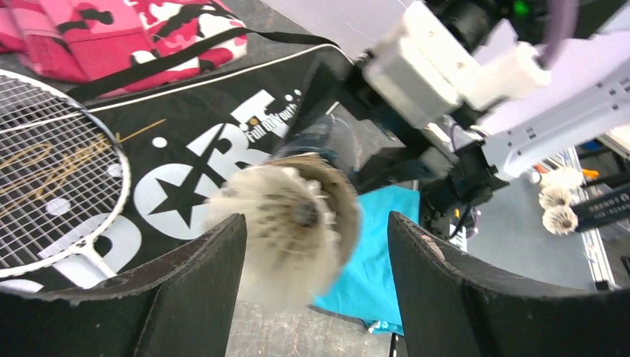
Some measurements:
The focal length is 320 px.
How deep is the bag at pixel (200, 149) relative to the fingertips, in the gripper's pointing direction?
About 8.9 inches.

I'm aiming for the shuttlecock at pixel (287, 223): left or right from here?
Left.

